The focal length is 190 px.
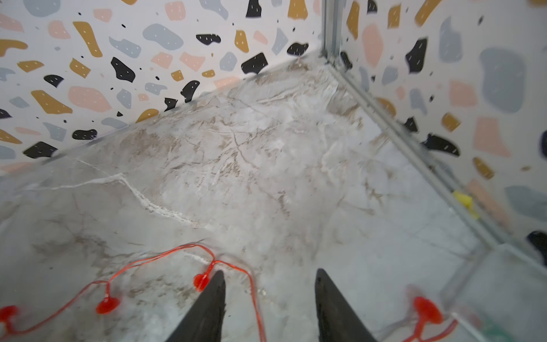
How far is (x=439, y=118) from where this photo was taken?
26.5cm

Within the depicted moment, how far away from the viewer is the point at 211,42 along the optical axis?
37.1 cm

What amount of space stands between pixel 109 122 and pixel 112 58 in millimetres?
138

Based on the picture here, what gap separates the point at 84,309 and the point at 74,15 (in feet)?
1.277

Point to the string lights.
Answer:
(177, 251)

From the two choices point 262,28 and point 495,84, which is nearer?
point 495,84

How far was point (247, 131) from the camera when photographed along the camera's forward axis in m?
0.325

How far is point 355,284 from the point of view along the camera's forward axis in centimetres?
19.0

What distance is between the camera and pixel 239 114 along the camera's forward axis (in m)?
0.352

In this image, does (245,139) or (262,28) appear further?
(262,28)

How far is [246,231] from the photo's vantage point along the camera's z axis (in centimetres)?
23.7

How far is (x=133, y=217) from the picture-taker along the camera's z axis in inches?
10.99

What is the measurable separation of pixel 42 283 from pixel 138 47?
1.192 ft

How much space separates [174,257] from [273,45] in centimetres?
40.7

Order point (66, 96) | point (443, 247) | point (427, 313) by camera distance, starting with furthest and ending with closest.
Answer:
point (66, 96)
point (443, 247)
point (427, 313)

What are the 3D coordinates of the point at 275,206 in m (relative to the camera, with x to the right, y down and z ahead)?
(0.003, 0.041, 0.246)

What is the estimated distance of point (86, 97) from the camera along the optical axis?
1.213ft

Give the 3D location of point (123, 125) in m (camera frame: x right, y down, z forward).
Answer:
(-0.342, -0.096, 0.431)
